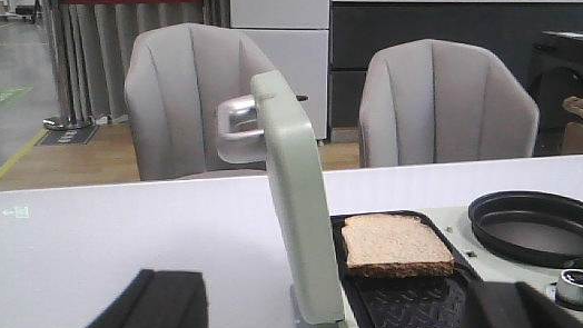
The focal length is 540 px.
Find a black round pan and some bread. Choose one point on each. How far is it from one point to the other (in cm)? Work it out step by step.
Black round pan: at (530, 227), depth ≈ 65.4 cm
Bread: at (386, 244), depth ≈ 56.6 cm
Gap in the image plane ≈ 17.9 cm
Depth gap = 65.4 − 56.6 = 8.8 cm
Straight-line distance = √(gap in the image plane² + depth gap²) = √(17.9² + 8.8²) = 19.9 cm
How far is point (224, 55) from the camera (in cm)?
172.0
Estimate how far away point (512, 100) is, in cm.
141.7
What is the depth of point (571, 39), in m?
2.232
